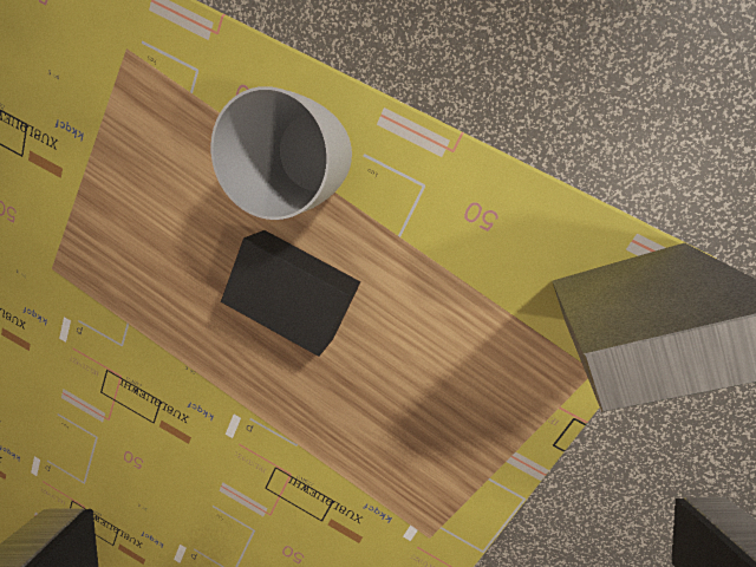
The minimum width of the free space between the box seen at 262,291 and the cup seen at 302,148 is 1.5 inches.
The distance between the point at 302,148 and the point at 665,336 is 10.3 inches.
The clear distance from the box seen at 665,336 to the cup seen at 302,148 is 6.3 inches.
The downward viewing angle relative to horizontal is 69 degrees.
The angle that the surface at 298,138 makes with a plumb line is 90 degrees.
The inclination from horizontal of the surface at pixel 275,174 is 77 degrees.
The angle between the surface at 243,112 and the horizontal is 88 degrees.
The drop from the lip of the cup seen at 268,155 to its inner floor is 3.0 inches.
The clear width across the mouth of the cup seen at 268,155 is 2.8 inches.
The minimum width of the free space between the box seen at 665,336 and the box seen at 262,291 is 5.6 inches.
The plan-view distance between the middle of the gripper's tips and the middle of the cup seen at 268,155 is 5.1 inches.
